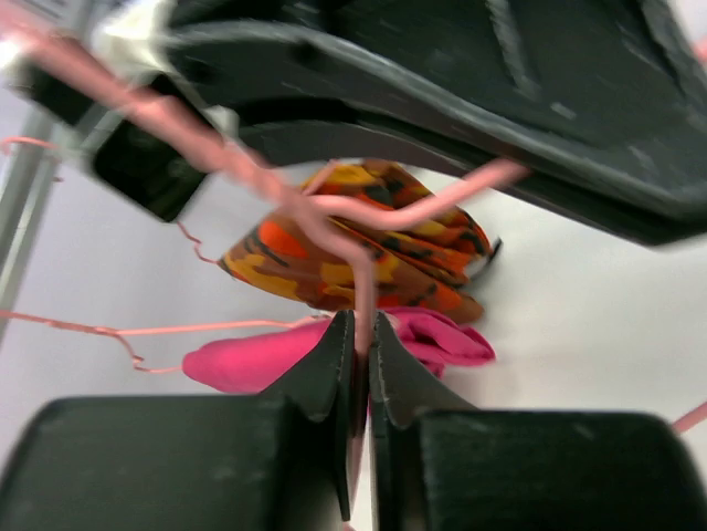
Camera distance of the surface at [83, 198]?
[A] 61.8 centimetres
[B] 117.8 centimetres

[A]

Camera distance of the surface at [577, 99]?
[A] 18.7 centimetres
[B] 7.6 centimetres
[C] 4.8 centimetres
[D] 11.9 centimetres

[B]

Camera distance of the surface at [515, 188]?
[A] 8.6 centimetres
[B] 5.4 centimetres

[A]

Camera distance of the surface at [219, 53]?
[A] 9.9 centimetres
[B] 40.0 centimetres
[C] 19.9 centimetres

[A]

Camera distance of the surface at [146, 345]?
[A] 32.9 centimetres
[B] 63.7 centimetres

[B]

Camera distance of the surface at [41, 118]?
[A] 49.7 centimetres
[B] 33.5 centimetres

[B]

